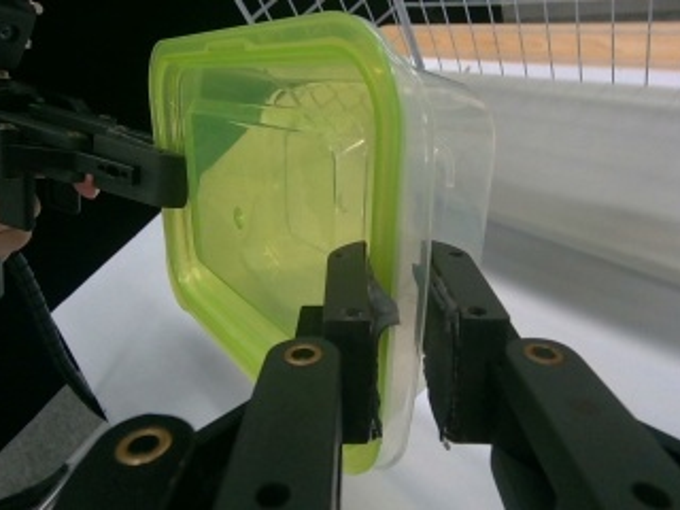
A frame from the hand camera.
The point at column 644, row 268 is it farther from camera than the point at column 35, row 387? Write 1 for yes and 0 for no.
Answer:
0
Depth reading at the point at column 668, row 264 (meters)?
Answer:
0.253
Estimate the distance between the camera and the point at column 640, row 92. (Unit: meters)
Answer:
0.343
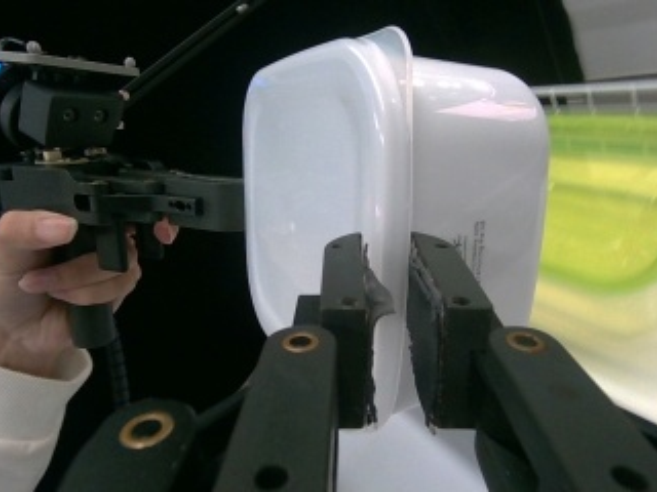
The point at column 91, row 310 is it farther from camera than the point at column 393, row 199? Write 1 for yes and 0 for no.
Answer:
1
Depth reading at the point at column 165, row 62 (meters)?
Answer:
1.051
Estimate the distance between the camera and the point at column 169, row 367. (Unit: meters)
Answer:
1.250
